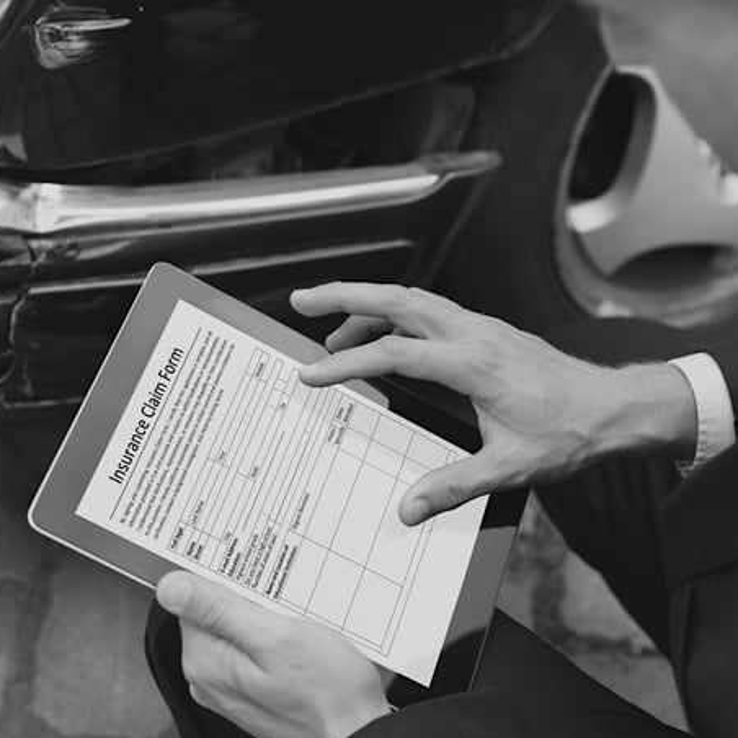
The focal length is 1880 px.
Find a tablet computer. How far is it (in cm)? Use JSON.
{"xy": [275, 484], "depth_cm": 98.1}
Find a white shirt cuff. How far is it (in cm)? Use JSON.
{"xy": [707, 409], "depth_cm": 105.7}
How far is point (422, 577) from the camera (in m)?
0.98
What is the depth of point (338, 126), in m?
1.19
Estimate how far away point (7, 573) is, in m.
1.30
